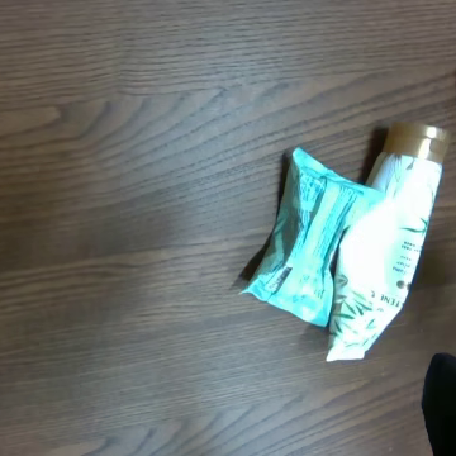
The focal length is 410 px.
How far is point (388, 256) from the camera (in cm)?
33.9
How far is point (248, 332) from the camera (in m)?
0.371
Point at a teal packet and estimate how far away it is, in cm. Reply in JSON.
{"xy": [326, 200], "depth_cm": 32.5}
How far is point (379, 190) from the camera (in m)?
0.334
